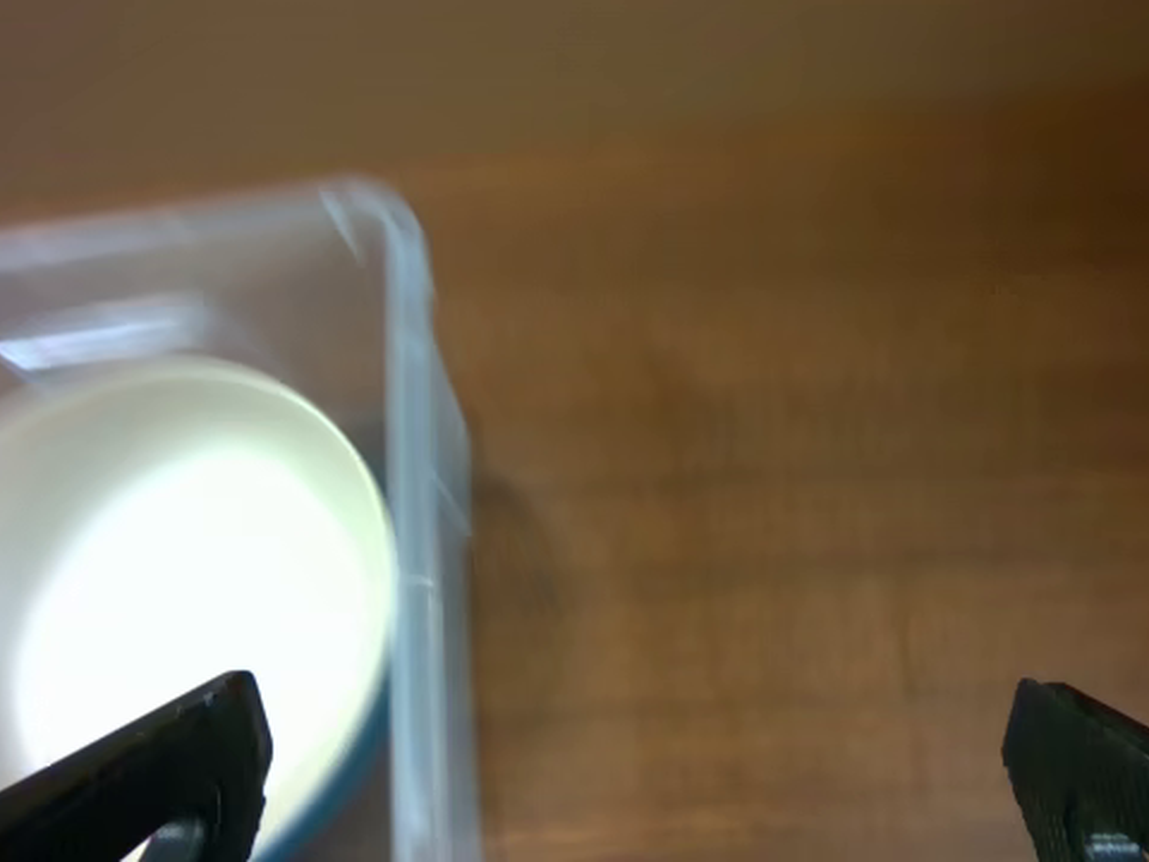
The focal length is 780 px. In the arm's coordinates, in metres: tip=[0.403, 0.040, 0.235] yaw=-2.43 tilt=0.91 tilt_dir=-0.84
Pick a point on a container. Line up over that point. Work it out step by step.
Container: at (271, 283)
Going straight down, the gripper lands at: (674, 793)
Error right in the image ≈ -0.155 m
Error up in the image ≈ 0.176 m
Image right, in the arm's axes = (cos(yaw), sin(yaw)) = (cos(-2.43), sin(-2.43)) = (-0.757, -0.653)
Image up, in the arm's axes = (-sin(yaw), cos(yaw)) = (0.653, -0.757)
Move = error right × image right + error up × image up = -0.155 × (-0.757, -0.653) + 0.176 × (0.653, -0.757) = (0.232, -0.032) m
New position = tip + move = (0.403, 0.040) + (0.232, -0.032) = (0.635, 0.008) m
Length of the move = √(0.232² + (-0.032)²) = 0.234 m
Lined up before moving (within 0.02 m)? 0.234 ≥ 0.02, so no
